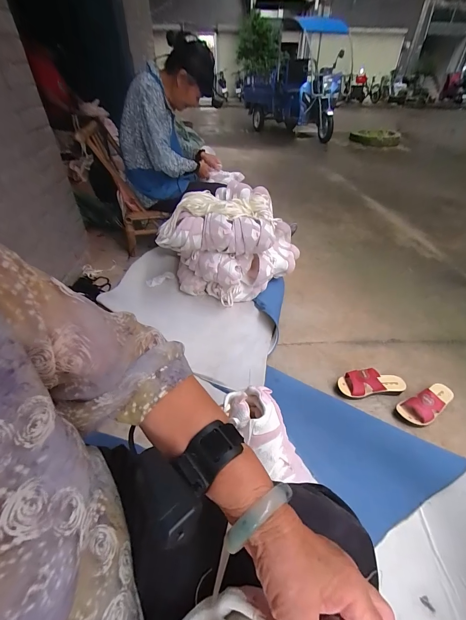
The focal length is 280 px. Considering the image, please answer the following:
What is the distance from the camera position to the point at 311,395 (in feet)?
2.862

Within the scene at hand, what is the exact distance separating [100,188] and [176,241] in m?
0.724

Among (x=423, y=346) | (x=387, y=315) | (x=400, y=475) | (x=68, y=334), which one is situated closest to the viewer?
(x=68, y=334)

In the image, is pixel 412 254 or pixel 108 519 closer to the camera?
pixel 108 519

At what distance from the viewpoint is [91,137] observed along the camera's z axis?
4.162 ft

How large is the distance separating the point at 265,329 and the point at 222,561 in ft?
2.840

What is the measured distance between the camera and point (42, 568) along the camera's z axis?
166 mm

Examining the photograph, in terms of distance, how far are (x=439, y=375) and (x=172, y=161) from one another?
4.497 ft

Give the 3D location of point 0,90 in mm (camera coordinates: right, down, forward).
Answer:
(-763, -719, 932)

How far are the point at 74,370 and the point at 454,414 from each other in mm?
1125

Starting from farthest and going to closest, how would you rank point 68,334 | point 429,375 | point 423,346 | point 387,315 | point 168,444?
point 387,315, point 423,346, point 429,375, point 168,444, point 68,334

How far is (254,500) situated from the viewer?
218 mm

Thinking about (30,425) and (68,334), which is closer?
(30,425)

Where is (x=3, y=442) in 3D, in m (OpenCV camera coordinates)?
(-0.130, 0.075, 0.161)

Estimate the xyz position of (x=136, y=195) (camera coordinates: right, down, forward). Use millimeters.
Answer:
(-475, -563, 1401)

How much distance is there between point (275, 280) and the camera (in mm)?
1301

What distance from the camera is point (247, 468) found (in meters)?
0.232

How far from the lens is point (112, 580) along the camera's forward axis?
237 millimetres

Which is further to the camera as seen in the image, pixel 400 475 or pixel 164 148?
pixel 164 148

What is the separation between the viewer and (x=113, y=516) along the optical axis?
274mm

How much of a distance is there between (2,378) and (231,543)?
0.193 metres

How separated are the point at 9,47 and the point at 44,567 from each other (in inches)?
58.54

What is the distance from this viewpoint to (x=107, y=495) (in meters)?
0.289
